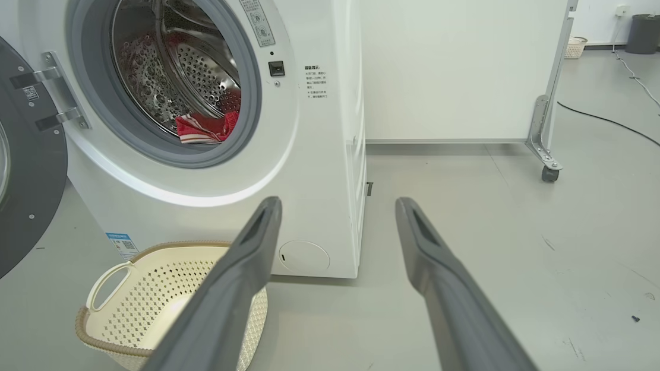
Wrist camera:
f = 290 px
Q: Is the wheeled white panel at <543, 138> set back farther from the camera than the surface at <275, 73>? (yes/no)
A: Yes.
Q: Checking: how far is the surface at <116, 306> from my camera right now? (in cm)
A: Approx. 49.5 centimetres.
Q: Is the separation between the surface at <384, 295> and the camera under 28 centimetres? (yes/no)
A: No.
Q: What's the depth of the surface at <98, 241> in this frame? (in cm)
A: Approx. 84.2 centimetres.
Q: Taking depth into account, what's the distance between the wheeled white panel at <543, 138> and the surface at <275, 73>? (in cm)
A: Approx. 97.1 centimetres.
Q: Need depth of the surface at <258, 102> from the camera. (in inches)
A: Approx. 17.8 inches.
